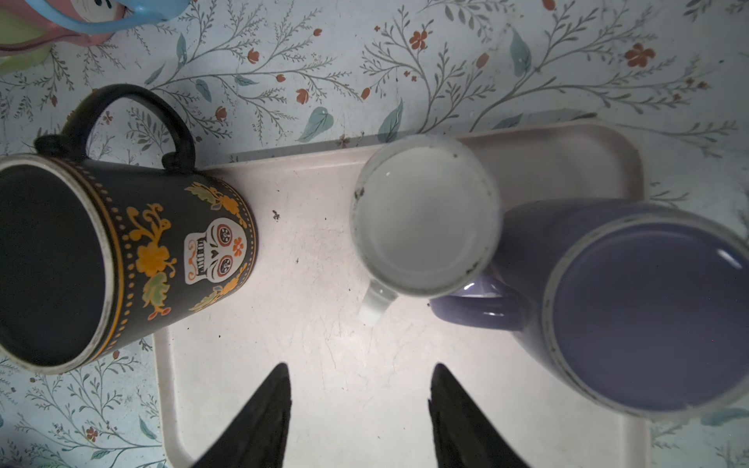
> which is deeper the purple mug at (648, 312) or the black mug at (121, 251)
Probably the black mug.
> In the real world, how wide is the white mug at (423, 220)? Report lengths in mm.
I'd say 54 mm.
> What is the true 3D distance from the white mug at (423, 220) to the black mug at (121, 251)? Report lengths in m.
My estimate is 0.136 m.
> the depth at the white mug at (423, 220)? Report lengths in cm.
Roughly 9.6 cm from the viewpoint.
